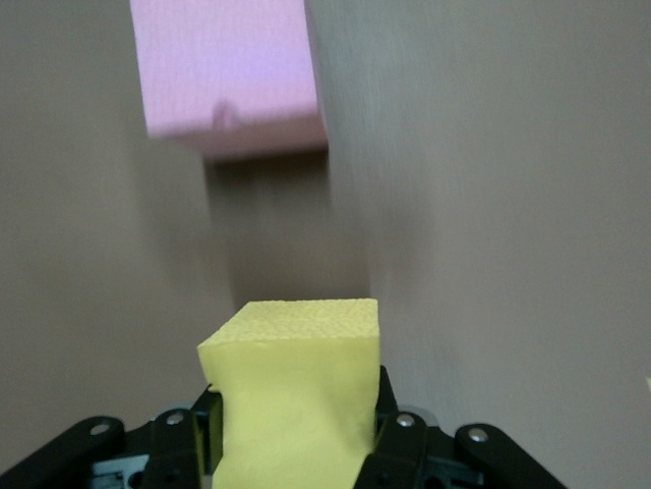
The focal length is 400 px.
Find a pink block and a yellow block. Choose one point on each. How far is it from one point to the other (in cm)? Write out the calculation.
Pink block: at (227, 75), depth ≈ 13.3 cm
Yellow block: at (292, 367), depth ≈ 12.1 cm
Gap in the image plane ≈ 9.8 cm
Depth gap = 13.3 − 12.1 = 1.2 cm
Total distance = √(gap in the image plane² + depth gap²) = √(9.8² + 1.2²) = 9.9 cm
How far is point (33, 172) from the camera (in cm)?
20.5
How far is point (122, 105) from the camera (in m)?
0.199
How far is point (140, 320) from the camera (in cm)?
20.8
